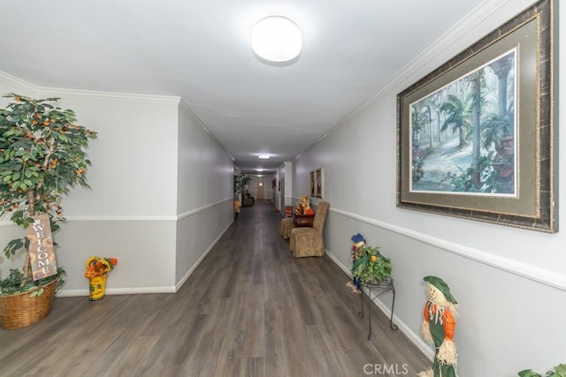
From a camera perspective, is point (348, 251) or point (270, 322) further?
point (348, 251)

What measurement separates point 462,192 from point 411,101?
95 cm

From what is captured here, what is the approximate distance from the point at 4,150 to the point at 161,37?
5.58 ft

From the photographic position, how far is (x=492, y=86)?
1.18m

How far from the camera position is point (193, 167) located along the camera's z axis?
130 inches

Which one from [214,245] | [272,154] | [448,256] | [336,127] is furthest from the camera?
[272,154]

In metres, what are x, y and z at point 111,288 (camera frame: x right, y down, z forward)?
(-2.17, 1.27, 2.60)

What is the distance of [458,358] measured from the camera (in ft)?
4.65

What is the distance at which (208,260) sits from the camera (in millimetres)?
3836

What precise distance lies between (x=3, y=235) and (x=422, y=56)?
441 centimetres

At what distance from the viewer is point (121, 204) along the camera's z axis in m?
2.61

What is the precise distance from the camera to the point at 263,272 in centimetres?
332

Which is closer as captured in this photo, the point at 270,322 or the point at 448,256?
the point at 448,256

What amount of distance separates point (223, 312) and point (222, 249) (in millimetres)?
2351

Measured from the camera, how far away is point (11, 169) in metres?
1.78

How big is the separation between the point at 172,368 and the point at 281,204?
8.74 metres

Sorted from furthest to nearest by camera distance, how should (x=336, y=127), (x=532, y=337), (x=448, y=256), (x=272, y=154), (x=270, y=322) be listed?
1. (x=272, y=154)
2. (x=336, y=127)
3. (x=270, y=322)
4. (x=448, y=256)
5. (x=532, y=337)

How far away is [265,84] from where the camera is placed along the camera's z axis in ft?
7.36

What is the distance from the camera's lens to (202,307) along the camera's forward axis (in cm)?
234

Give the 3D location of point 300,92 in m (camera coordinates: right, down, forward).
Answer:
(0.21, -1.15, 2.44)

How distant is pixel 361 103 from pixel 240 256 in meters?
3.40

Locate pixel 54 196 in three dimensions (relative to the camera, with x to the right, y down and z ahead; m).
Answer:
(-2.39, 0.08, 2.14)

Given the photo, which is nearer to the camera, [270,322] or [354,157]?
[270,322]
